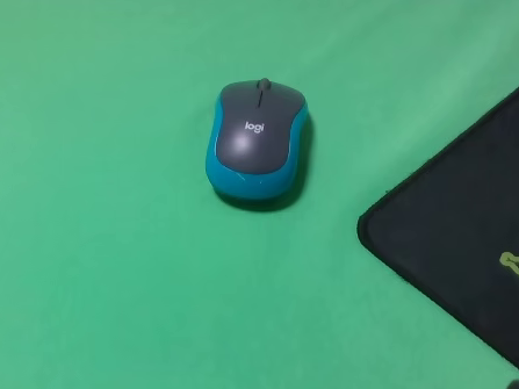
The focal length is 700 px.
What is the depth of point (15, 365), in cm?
37.8
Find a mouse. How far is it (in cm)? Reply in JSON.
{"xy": [260, 115], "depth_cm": 41.7}
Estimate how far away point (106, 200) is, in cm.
43.6
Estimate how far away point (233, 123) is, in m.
0.416
